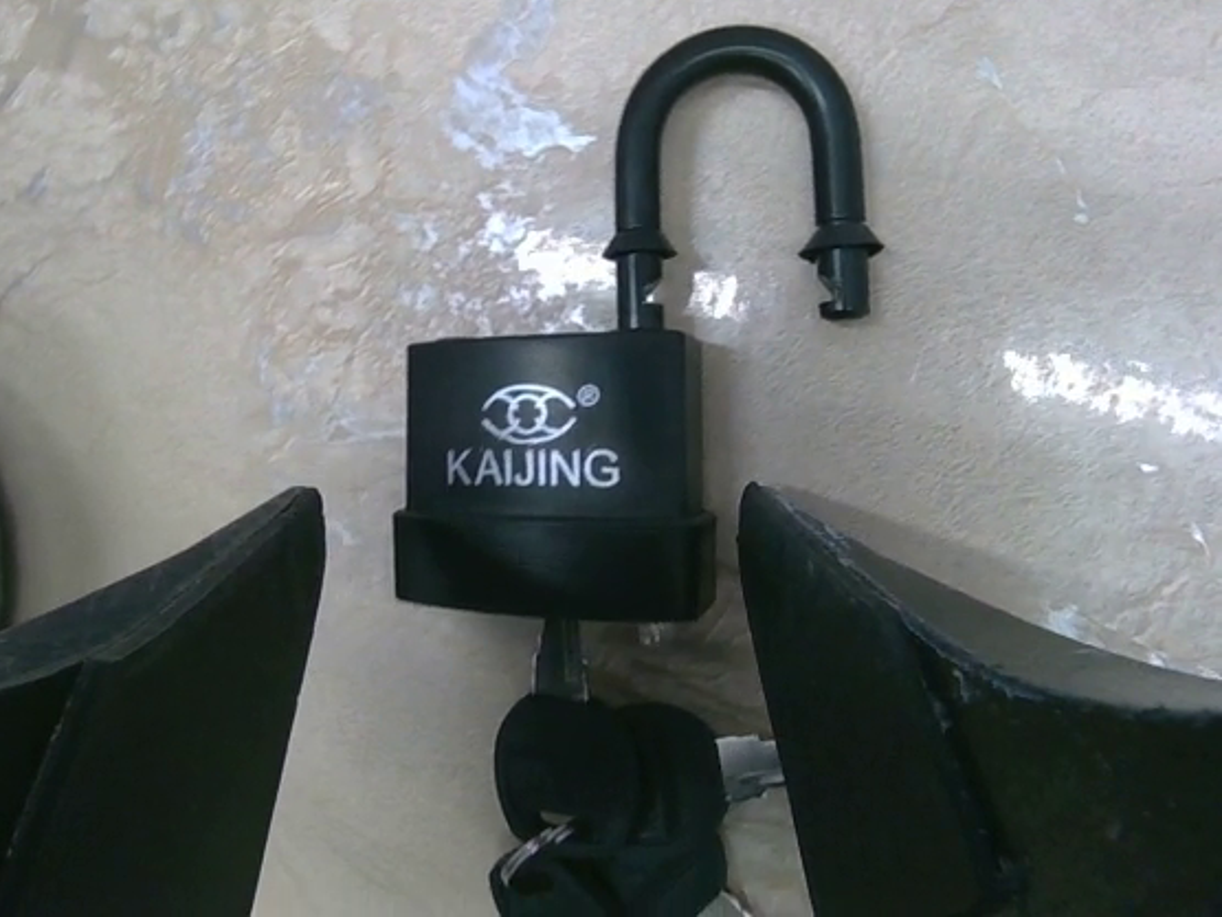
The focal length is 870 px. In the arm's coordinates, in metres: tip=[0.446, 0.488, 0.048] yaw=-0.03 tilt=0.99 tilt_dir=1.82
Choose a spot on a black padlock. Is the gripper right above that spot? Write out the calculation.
Black padlock: pixel (554, 445)
Spot straight below the gripper: (528, 506)
Error right in the image ≈ 0.006 m
Error up in the image ≈ 0.010 m
Image right, in the arm's axes = (cos(yaw), sin(yaw)) = (cos(-0.03), sin(-0.03)) = (1.000, -0.030)
Image up, in the arm's axes = (-sin(yaw), cos(yaw)) = (0.030, 1.000)
Move = error right × image right + error up × image up = 0.006 × (1.000, -0.030) + 0.010 × (0.030, 1.000) = (0.006, 0.010) m
Target = tip + move = (0.446, 0.488) + (0.006, 0.010) = (0.452, 0.498) m
Distance to move = √(0.006² + 0.010²) = 0.012 m
Lined up (within 0.02 m)? 0.012 < 0.02, so yes
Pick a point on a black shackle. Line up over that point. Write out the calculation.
Black shackle: pixel (842, 247)
Spot straight below the gripper: (528, 506)
Error right in the image ≈ 0.052 m
Error up in the image ≈ 0.044 m
Image right, in the arm's axes = (cos(yaw), sin(yaw)) = (cos(-0.03), sin(-0.03)) = (1.000, -0.030)
Image up, in the arm's axes = (-sin(yaw), cos(yaw)) = (0.030, 1.000)
Move = error right × image right + error up × image up = 0.052 × (1.000, -0.030) + 0.044 × (0.030, 1.000) = (0.053, 0.042) m
Target = tip + move = (0.446, 0.488) + (0.053, 0.042) = (0.499, 0.530) m
Distance to move = √(0.053² + 0.042²) = 0.068 m
Lined up before the move (within 0.02 m)? 0.068 ≥ 0.02, so no
